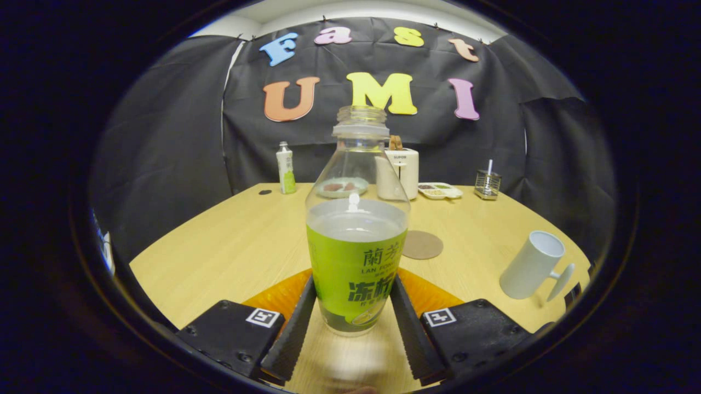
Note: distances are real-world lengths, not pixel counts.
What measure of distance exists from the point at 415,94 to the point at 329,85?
0.44m

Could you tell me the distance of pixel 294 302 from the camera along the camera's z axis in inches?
3.34

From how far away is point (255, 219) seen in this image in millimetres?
397

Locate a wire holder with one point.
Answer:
(487, 184)

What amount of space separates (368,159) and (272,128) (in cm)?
85.5

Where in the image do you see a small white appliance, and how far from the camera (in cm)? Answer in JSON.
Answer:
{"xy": [402, 172], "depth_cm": 48.5}

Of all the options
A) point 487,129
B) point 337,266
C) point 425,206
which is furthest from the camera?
point 487,129

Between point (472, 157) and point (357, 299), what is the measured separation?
96.5 cm

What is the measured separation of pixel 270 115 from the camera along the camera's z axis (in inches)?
27.91

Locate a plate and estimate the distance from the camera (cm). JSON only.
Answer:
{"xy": [340, 187], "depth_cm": 8.5}

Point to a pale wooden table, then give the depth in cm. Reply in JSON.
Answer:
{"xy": [230, 246], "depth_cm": 27.0}

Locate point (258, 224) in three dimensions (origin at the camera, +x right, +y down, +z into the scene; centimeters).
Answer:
(-23.0, 6.4, 37.2)

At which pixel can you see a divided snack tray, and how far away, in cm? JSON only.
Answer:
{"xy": [440, 190], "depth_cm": 56.1}

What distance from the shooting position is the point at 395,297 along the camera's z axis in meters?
0.10

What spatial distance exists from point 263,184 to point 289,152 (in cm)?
32.2

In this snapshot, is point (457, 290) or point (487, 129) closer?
point (457, 290)

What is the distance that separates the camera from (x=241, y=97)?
62.5cm

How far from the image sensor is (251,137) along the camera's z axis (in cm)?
71.6

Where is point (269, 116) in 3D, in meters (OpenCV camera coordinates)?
(-0.433, -0.482, 0.709)

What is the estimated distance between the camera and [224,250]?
10.04 inches

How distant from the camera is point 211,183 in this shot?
653 mm

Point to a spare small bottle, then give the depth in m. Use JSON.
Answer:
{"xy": [285, 168], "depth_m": 0.564}

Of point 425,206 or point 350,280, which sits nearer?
point 350,280
